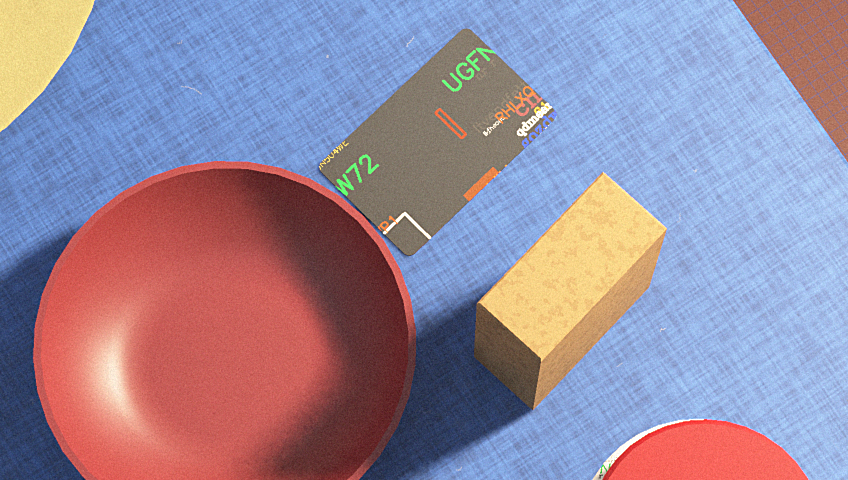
dist point [533, 251] to the bowl seen at [225, 332]? Answer: roughly 15.1 cm
Could you work out the distance between the box seen at [567, 290] and the card seen at [437, 141]? Answer: Best guess: 13.5 cm.
depth from camera for the card seen at [437, 141] Answer: I'd estimate 116.3 cm.
depth from camera for the bowl seen at [225, 332] Answer: The camera is 114.0 cm from the bowl seen at [225, 332].
From the camera, how far is point [199, 401]? Answer: 113.3 cm.
